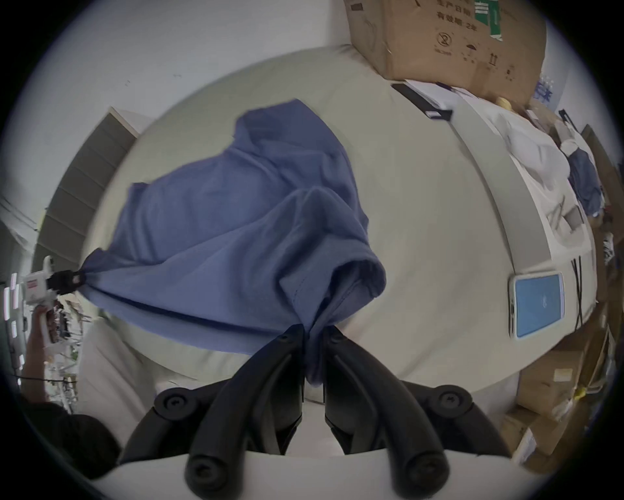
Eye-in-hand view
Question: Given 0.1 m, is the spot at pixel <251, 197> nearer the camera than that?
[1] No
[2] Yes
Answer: 1

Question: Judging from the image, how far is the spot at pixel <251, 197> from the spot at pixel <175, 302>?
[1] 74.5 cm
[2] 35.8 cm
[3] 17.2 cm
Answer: 3

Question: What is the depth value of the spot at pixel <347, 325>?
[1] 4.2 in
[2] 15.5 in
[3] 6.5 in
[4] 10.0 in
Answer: 3

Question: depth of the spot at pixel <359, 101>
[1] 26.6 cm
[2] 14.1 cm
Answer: 1

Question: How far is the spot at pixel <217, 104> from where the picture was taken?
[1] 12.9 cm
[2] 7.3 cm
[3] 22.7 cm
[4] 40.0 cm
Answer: 4

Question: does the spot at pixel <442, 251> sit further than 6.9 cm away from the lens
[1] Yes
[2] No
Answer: 1

